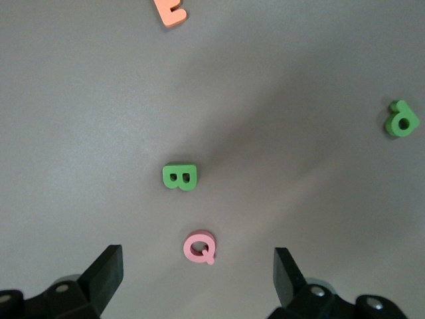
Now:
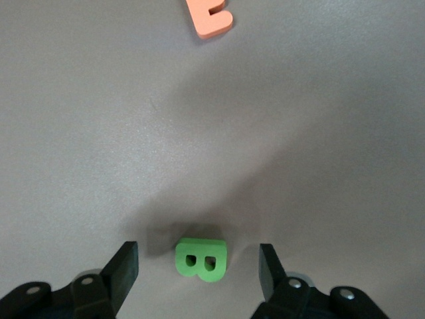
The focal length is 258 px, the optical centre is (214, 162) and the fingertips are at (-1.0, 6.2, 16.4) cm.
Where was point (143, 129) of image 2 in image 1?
[132, 92]
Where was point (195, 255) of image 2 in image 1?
[176, 173]
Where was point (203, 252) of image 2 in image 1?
[181, 170]
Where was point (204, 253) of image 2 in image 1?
[182, 171]
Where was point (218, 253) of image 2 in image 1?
[190, 170]
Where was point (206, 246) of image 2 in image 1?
[182, 166]
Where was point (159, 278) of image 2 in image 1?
[153, 192]
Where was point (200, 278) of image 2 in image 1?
[181, 188]
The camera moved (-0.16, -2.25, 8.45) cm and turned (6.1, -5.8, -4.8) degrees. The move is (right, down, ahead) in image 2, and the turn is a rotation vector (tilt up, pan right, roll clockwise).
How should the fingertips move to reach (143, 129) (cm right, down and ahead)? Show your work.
Match in image 1: (132, 92)
Lens distortion: small
Corrected for the turn = (132, 92) rotated by (-6.1, 5.8, 4.8) degrees = (166, 117)
Disparity in x = 166 - 143 = 23 px
Pixels from centre = 166 - 214 = -48 px
Depth = (focal length * move right - pixels from centre * move ahead) / disparity = (258 * (-0.16) - (-48) * 8.45) / 23 = (-41.28 - (-405.6)) / 23 = 364.32 / 23 = 15.8 cm
Right of the camera = (x - centre x) * depth / focal length = (143 - 214) * 15.8 / 258 = -4.3 cm
Down from the camera = (y - centre y) * depth / focal length = (129 - 162) * 15.8 / 258 = -2.0 cm
Offset = (right, down, depth) - fingertips = (-4.3, -2.0, 15.8) - (-1.0, 6.2, 16.4) = (-3.3, -8.2, -0.6) cm
Between the fingers? no
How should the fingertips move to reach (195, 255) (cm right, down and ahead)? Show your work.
Match in image 1: (176, 173)
Lens distortion: small
Corrected for the turn = (176, 173) rotated by (-6.1, 5.8, 4.8) degrees = (200, 198)
Disparity in y = 198 - 255 = -57 px
Pixels from centre = 198 - 162 = 36 px
Depth = (focal length * move down - pixels from centre * move ahead) / disparity = (258 * (-2.25) - 36 * 8.45) / (-57) = (-580.5 - 304.2) / (-57) = -884.7 / (-57) = 15.5 cm
Right of the camera = (x - centre x) * depth / focal length = (195 - 214) * 15.5 / 258 = -1.1 cm
Down from the camera = (y - centre y) * depth / focal length = (255 - 162) * 15.5 / 258 = 5.6 cm
Offset = (right, down, depth) - fingertips = (-1.1, 5.6, 15.5) - (-1.0, 6.2, 16.4) = (-0.1, -0.6, -0.9) cm
Between the fingers? yes
